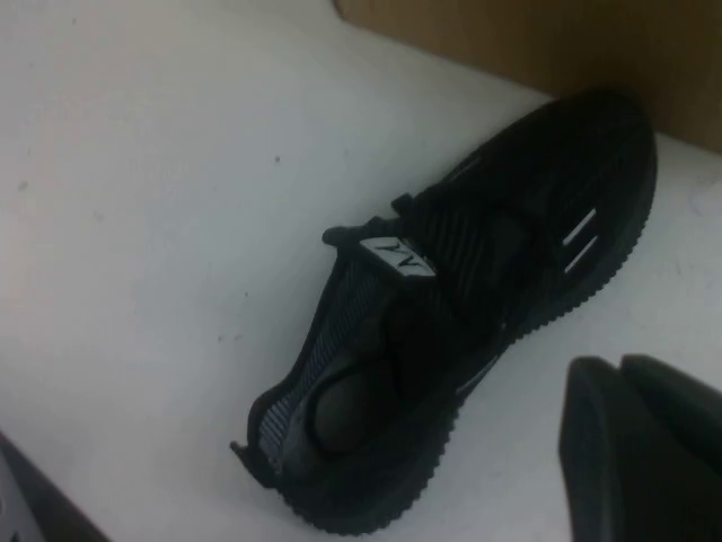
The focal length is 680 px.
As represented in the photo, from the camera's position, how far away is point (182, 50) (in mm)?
521

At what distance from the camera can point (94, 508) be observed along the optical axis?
0.389 m

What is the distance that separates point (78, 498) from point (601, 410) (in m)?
0.369

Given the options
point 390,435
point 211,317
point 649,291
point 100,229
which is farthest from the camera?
point 100,229

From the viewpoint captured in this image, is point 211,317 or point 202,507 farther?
point 211,317

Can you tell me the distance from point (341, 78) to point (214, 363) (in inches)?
8.27

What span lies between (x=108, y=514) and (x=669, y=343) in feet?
1.029

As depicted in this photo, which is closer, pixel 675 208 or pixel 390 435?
pixel 390 435

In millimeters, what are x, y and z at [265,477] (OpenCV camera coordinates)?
(-42, 96, 331)

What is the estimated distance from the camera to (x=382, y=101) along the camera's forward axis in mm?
447

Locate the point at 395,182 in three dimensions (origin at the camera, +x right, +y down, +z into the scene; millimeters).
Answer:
(27, -60, 419)

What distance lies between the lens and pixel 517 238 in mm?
319

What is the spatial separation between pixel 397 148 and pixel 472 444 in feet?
0.620

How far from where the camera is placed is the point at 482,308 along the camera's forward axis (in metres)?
0.310

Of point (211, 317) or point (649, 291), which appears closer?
point (649, 291)

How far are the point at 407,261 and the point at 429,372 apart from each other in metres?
0.052

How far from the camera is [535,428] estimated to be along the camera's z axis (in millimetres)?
340

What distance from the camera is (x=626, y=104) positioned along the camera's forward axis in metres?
0.354

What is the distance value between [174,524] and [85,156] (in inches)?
10.92

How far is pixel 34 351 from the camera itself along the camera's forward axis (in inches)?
17.48

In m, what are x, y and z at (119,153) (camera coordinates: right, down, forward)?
(-0.169, -0.091, 0.495)

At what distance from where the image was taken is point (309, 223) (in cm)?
42.5

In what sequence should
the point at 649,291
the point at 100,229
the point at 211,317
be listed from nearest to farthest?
1. the point at 649,291
2. the point at 211,317
3. the point at 100,229
